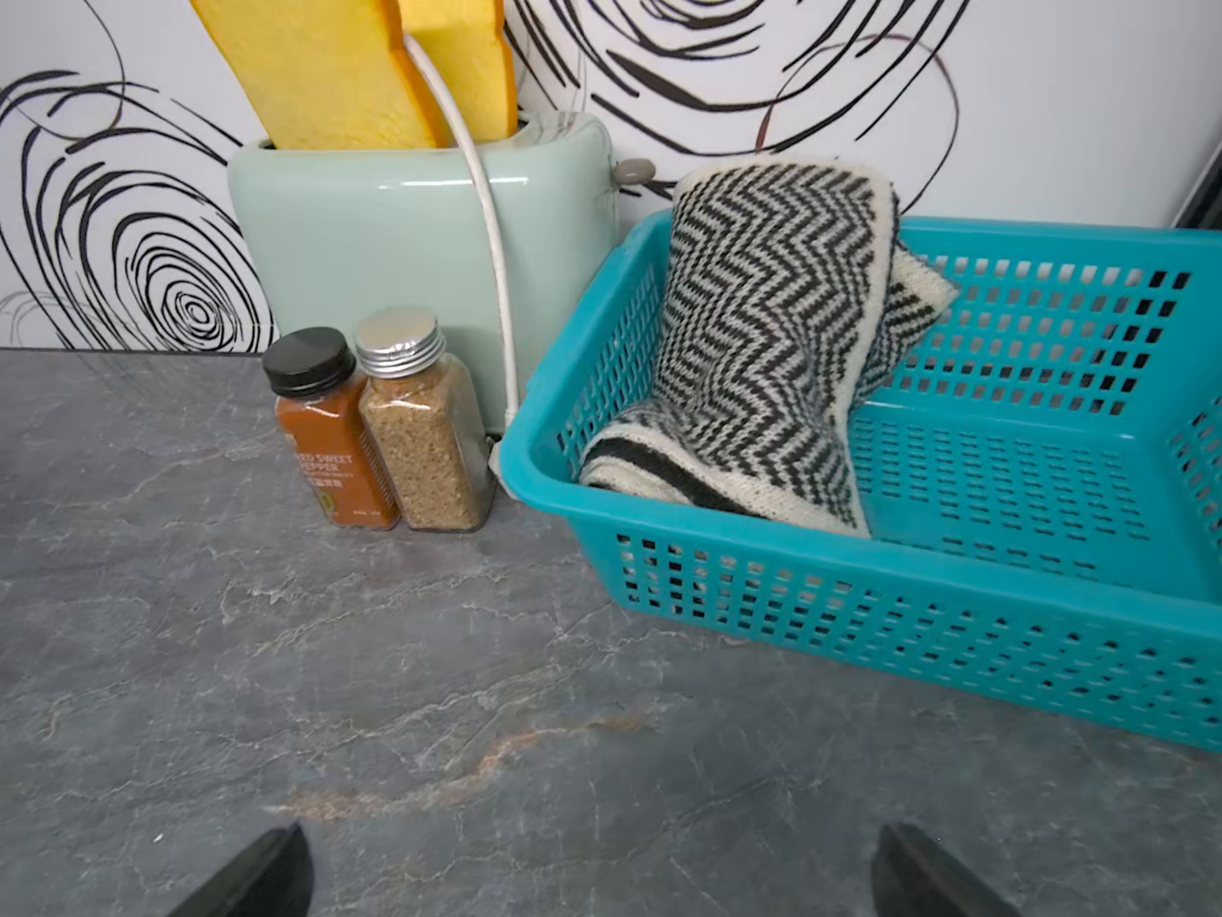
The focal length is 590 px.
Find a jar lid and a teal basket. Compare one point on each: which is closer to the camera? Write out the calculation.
Jar lid: pixel (397, 336), depth ≈ 28.1 cm
Teal basket: pixel (1153, 467), depth ≈ 34.0 cm
Comparison: 28.1 < 34.0
Closer to the camera: jar lid
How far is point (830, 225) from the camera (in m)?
0.301
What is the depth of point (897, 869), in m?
0.089
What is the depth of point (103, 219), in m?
0.502
